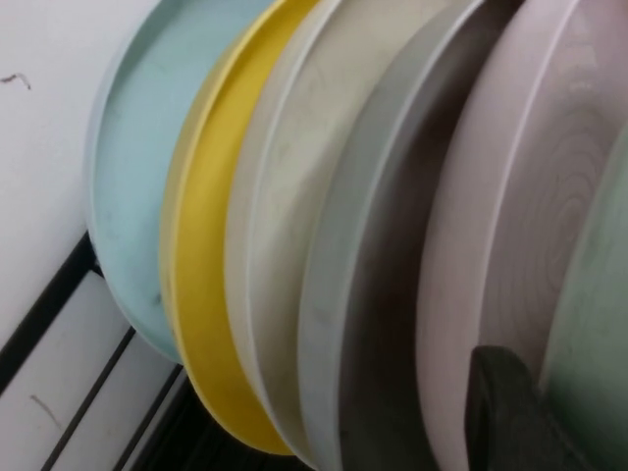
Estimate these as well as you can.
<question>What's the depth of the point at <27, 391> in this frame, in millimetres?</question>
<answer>305 mm.</answer>
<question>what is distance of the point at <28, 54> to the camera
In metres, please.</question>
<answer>0.247 m.</answer>
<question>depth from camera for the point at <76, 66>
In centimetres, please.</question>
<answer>26.5 cm.</answer>
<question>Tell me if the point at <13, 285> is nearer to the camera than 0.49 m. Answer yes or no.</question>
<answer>Yes.</answer>
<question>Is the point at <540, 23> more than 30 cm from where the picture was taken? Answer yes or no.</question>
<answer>No.</answer>
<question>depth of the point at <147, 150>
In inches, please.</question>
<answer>9.8 in.</answer>
